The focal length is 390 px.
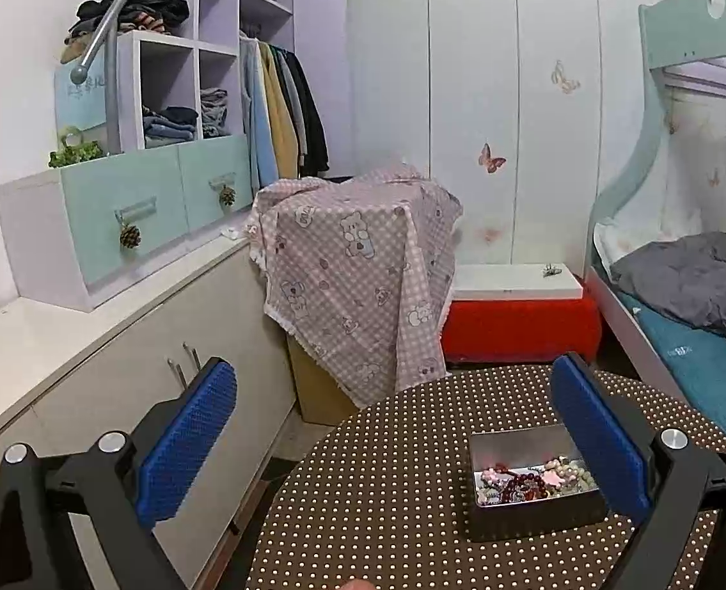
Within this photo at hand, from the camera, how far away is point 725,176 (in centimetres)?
129.0

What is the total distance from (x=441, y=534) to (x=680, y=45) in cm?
169.5

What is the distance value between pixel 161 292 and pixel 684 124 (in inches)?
84.51

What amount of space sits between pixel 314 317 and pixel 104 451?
115.9 cm

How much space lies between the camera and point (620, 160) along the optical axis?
144.5cm

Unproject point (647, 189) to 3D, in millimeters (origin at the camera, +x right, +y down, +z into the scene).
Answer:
(1331, -462, 1452)

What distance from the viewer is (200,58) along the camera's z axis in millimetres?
977

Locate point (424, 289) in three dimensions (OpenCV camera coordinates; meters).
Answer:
(0.166, -0.014, 1.065)

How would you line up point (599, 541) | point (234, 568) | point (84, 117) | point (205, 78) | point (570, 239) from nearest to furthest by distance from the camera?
point (599, 541) < point (84, 117) < point (234, 568) < point (205, 78) < point (570, 239)

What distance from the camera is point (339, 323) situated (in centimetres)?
120.3

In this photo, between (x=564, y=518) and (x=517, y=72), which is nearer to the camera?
(x=564, y=518)

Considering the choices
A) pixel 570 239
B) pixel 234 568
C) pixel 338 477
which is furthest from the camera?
pixel 570 239

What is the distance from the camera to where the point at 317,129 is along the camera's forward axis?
1.51m

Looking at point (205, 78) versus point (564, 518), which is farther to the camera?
point (205, 78)

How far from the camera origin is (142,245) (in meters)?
0.80

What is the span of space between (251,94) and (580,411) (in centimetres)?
134.2

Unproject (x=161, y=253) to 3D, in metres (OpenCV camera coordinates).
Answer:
(-0.493, -0.089, 0.873)

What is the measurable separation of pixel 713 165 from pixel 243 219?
2.13m

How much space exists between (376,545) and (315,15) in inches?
70.88

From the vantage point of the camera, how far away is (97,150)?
2.451 feet

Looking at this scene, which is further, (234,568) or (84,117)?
(234,568)

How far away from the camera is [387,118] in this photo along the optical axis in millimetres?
1608

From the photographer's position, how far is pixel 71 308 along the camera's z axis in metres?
0.69
